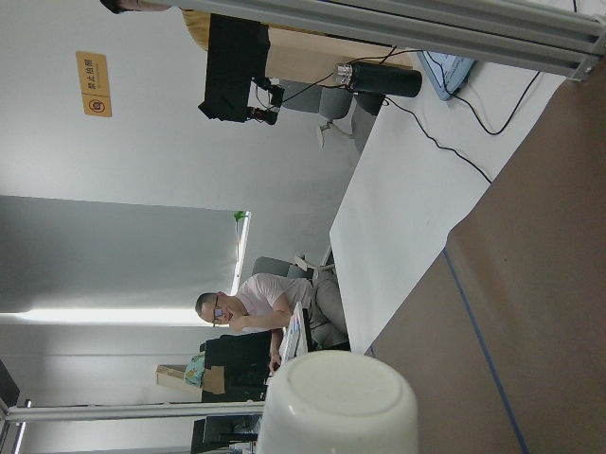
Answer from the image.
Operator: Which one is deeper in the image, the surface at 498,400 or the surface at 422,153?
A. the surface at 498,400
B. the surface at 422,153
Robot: B
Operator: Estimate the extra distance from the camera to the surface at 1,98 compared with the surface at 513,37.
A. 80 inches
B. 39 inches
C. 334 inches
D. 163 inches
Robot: A
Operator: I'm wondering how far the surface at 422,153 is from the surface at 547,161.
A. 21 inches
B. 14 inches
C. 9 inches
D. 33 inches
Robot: A
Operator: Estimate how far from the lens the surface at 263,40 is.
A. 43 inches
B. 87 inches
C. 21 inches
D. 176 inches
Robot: A
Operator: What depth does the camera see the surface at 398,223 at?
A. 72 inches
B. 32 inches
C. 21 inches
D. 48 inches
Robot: D
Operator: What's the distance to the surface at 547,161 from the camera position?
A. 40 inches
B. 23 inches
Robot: B
